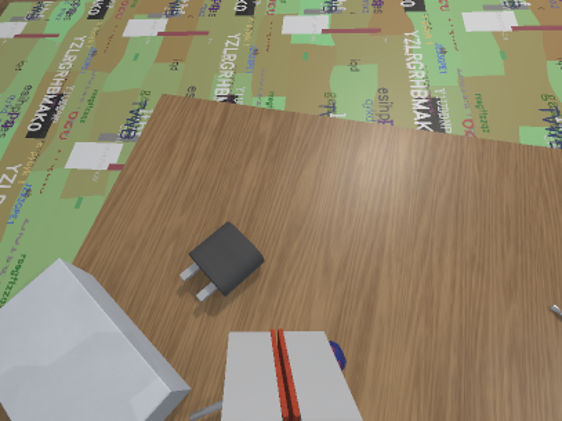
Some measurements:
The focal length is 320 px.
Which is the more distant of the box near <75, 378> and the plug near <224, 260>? The plug is the more distant one.
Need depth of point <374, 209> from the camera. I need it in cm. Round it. Roughly 28 centimetres.
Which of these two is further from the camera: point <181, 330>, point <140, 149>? That's point <140, 149>.
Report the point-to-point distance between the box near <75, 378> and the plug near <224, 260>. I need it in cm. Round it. roughly 12 centimetres
